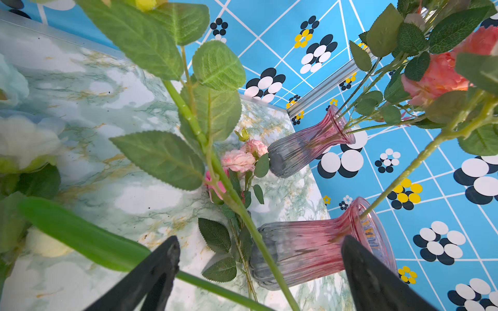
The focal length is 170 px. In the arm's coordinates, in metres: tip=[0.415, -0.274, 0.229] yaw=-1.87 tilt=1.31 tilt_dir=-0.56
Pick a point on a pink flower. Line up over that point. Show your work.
Pink flower: at (237, 160)
Going straight down, the gripper lands at: (134, 282)
Gap right in the image ~ 0.090 m
Gap up in the image ~ 0.186 m
Image right, in the arm's axes = (cos(yaw), sin(yaw)) = (cos(-1.87), sin(-1.87)) = (-0.295, -0.956)
Image up, in the arm's axes = (-sin(yaw), cos(yaw)) = (0.956, -0.295)
Move = gap right * image right + gap up * image up = 0.090 * (-0.295, -0.956) + 0.186 * (0.956, -0.295) = (0.151, -0.141) m
Goal = tip + move = (0.415, -0.274) + (0.151, -0.141) = (0.566, -0.415) m
Distance to move = sqrt(0.151**2 + (-0.141)**2) = 0.207 m
Lined up before moving (within 0.02 m)? 0.207 >= 0.02, so no
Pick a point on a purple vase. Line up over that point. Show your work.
Purple vase: at (294, 150)
Going straight down, the gripper lands at: (134, 282)
Gap right in the image ~ 0.236 m
Gap up in the image ~ 0.270 m
Image right, in the arm's axes = (cos(yaw), sin(yaw)) = (cos(-1.87), sin(-1.87)) = (-0.295, -0.956)
Image up, in the arm's axes = (-sin(yaw), cos(yaw)) = (0.956, -0.295)
Move = gap right * image right + gap up * image up = 0.236 * (-0.295, -0.956) + 0.270 * (0.956, -0.295) = (0.189, -0.305) m
Goal = tip + move = (0.415, -0.274) + (0.189, -0.305) = (0.604, -0.579) m
Distance to move = sqrt(0.189**2 + (-0.305)**2) = 0.359 m
Lined up before moving (within 0.02 m)? 0.359 >= 0.02, so no
